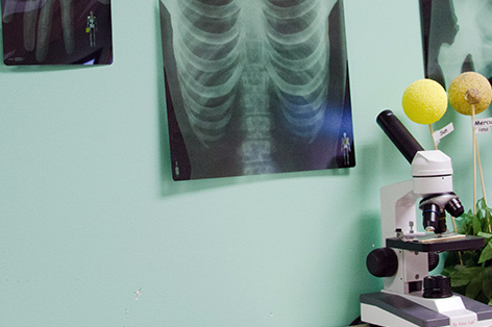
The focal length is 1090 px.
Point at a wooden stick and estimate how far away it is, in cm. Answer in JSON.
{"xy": [473, 161], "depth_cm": 187.2}
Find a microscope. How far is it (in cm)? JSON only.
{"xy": [420, 249], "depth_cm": 158.5}
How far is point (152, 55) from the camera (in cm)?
170.8
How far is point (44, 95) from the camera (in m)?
1.65
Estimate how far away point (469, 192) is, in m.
1.88
